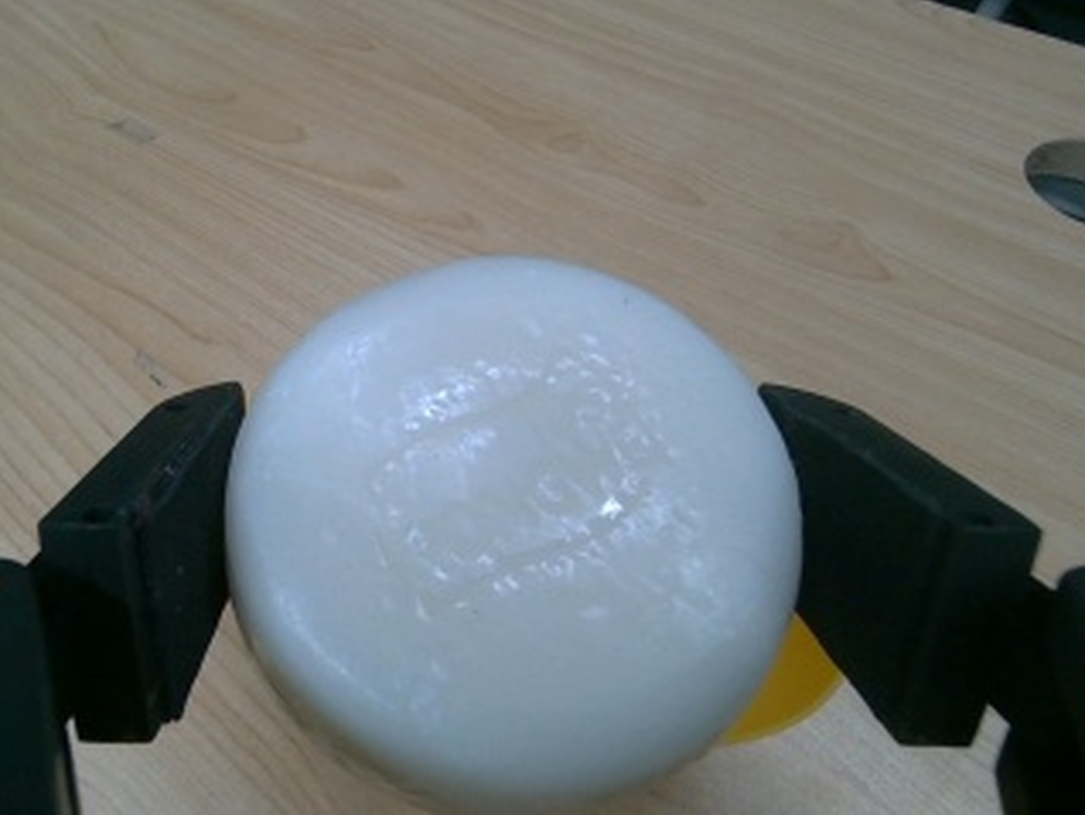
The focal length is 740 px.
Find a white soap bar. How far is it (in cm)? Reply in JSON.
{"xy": [513, 499], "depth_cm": 7.4}
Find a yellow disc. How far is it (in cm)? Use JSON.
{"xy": [800, 683], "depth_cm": 12.7}
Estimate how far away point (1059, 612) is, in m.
0.063
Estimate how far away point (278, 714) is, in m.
0.180
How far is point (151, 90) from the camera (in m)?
0.318
